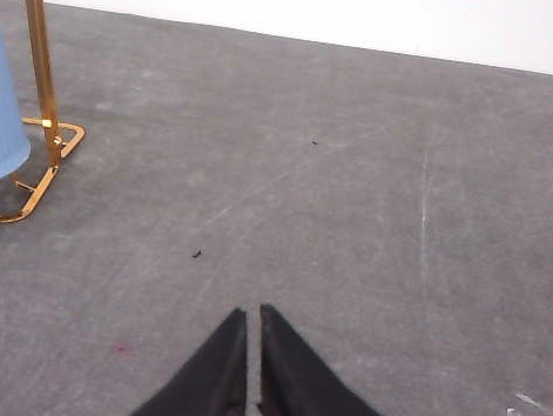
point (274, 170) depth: 40.6 centimeters
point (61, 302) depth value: 26.7 centimeters
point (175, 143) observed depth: 41.8 centimeters
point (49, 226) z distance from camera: 31.4 centimeters
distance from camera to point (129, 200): 34.7 centimeters
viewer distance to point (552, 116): 57.6 centimeters
